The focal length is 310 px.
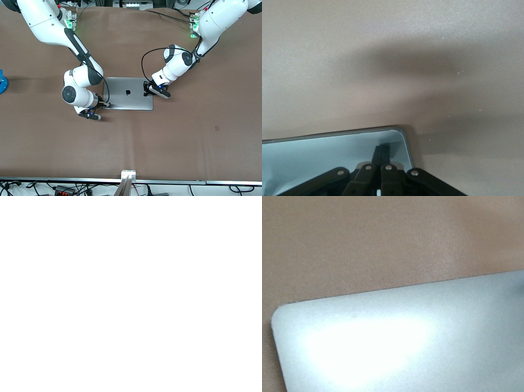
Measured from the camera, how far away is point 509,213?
0.26 m

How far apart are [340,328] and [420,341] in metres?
0.05

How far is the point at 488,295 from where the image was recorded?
0.21m

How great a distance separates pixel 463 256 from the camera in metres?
0.23

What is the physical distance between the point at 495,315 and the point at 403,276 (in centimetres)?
7.0

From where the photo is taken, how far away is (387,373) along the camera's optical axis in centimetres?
16.9

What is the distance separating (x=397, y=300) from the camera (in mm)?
187

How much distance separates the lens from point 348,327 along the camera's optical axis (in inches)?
6.74

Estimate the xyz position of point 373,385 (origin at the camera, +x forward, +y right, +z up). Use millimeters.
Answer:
(165, -11, -50)

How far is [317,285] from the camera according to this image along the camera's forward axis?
18.4cm

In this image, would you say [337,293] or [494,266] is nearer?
[337,293]

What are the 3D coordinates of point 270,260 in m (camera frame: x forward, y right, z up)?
(0.180, -0.066, 0.018)

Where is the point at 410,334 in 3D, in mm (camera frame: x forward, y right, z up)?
(182, 11, -24)

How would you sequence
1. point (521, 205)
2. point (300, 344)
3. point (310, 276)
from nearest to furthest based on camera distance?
point (300, 344)
point (310, 276)
point (521, 205)

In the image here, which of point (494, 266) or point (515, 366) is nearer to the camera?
point (515, 366)

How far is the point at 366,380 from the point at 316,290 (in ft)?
0.19

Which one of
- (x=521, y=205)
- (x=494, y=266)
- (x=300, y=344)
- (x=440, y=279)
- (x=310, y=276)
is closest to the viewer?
(x=300, y=344)

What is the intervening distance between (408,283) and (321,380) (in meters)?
0.08

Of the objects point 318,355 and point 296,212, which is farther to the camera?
point 296,212

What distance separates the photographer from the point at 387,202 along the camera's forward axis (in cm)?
22.0

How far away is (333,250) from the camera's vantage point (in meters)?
0.20

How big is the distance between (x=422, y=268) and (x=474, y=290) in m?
0.04
